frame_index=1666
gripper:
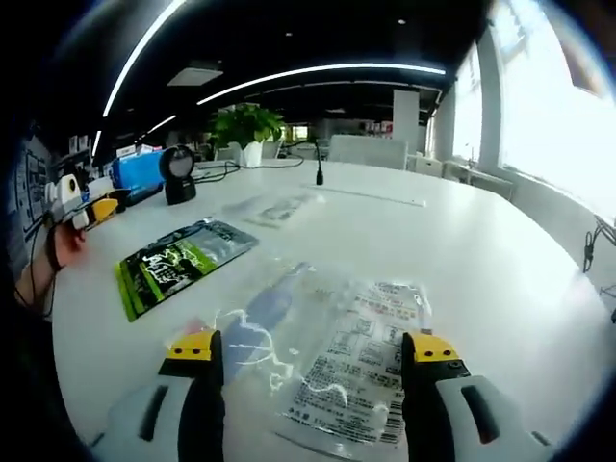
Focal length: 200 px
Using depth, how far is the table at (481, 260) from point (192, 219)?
approximately 437mm
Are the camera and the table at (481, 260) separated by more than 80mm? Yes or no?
yes
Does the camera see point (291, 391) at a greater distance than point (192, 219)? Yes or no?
no
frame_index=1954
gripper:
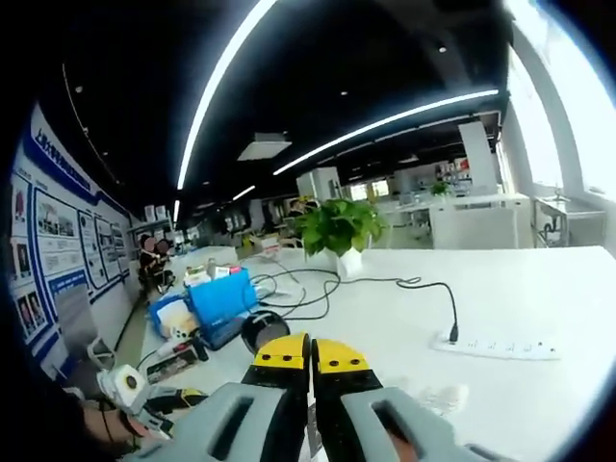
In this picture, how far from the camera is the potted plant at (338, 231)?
approximately 731mm
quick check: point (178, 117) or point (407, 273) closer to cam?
point (407, 273)
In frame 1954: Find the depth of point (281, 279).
approximately 938mm
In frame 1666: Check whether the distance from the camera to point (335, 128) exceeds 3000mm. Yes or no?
yes
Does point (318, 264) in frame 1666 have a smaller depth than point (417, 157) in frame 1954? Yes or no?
yes
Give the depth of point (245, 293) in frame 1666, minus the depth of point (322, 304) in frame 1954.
-459mm
